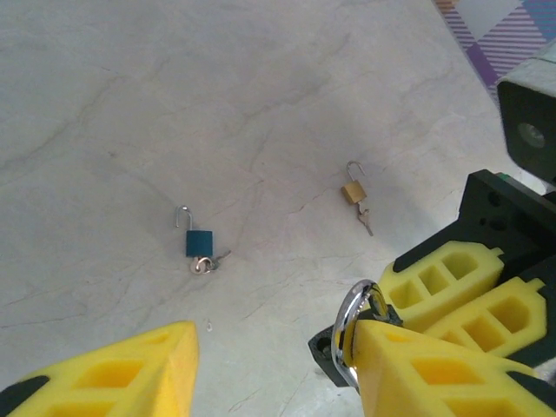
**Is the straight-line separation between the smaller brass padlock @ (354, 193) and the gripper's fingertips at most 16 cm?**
No.

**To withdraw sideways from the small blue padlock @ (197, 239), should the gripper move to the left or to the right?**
Right.

